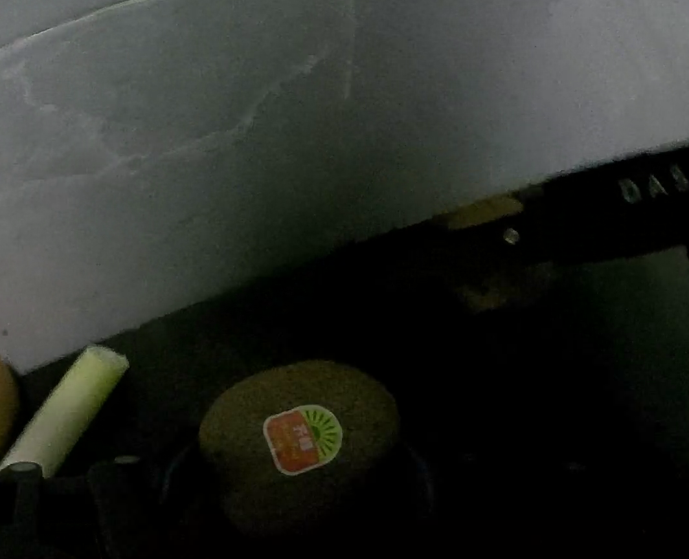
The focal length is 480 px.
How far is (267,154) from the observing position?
0.155 metres

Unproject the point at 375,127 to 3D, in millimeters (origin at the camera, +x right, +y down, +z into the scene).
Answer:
(12, -55, 171)

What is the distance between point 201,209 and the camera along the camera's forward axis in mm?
158

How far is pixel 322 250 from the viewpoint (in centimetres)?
20.5

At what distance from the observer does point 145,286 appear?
0.550ft

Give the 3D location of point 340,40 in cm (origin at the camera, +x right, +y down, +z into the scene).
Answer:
(0.0, -7.4, 13.8)

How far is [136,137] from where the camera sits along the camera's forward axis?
127 millimetres

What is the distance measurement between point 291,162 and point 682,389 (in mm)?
198

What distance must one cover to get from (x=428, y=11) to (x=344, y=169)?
66 mm

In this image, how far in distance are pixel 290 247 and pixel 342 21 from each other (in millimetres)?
92

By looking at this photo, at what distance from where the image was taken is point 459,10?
0.149 meters

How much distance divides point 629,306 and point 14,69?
25.9cm

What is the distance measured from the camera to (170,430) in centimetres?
15.3

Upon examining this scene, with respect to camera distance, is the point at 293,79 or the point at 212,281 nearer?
the point at 293,79

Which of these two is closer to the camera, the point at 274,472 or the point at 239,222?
the point at 274,472

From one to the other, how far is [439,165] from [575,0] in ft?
0.329

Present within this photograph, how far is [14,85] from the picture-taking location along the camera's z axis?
0.094 m

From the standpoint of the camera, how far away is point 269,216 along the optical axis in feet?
0.576

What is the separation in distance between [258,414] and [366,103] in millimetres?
108

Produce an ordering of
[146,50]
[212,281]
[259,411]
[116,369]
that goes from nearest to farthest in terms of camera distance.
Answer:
[146,50], [259,411], [116,369], [212,281]

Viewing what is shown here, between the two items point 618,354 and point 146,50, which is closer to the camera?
point 146,50

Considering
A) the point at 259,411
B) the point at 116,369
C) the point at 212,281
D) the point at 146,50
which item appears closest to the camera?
the point at 146,50

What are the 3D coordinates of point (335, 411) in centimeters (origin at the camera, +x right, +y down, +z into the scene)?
(-0.2, 3.7, 13.1)
